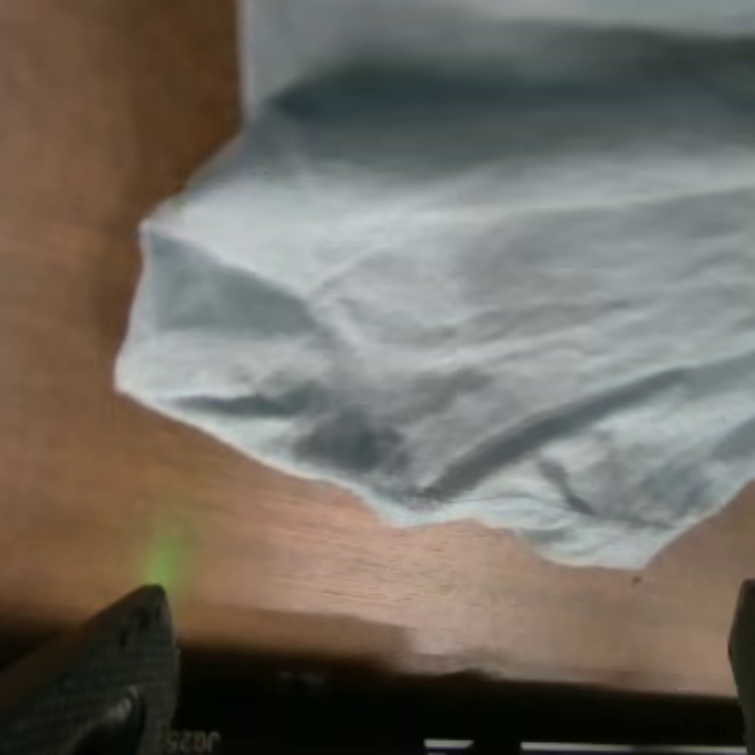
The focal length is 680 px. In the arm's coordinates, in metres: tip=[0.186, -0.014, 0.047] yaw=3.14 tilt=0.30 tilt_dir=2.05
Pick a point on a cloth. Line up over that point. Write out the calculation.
Cloth: at (605, 254)
Spot straight below the gripper: (414, 347)
Offset right in the picture ≈ 0.038 m
Offset up in the picture ≈ 0.018 m
Picture right, in the arm's axes = (cos(yaw), sin(yaw)) = (cos(3.14), sin(3.14)) = (-1.000, 0.002)
Picture up, in the arm's axes = (-sin(yaw), cos(yaw)) = (-0.002, -1.000)
Move = offset right × picture right + offset up × picture up = 0.038 × (-1.000, 0.002) + 0.018 × (-0.002, -1.000) = (-0.038, -0.018) m
Goal = tip + move = (0.186, -0.014) + (-0.038, -0.018) = (0.148, -0.032) m
Distance to move = √((-0.038)² + (-0.018)²) = 0.042 m
Lined up before moving (within 0.02 m)? 0.042 ≥ 0.02, so no
